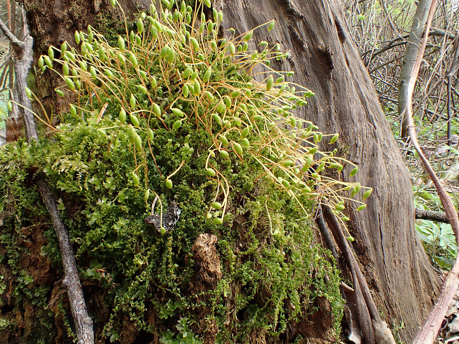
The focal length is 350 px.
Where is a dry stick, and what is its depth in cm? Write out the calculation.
Pixel: (431, 215)
Opposite edges: (414, 212), (449, 220)
Apparent size = √((449 - 414)² + (220 - 212)²) = 36 px
True size ≈ 4.5 cm
Distance = focal length · true size / apparent size = 350 · 4.5 / 36 = 43.8 cm
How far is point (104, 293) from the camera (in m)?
0.249
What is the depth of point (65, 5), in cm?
33.9
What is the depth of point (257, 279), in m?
0.255
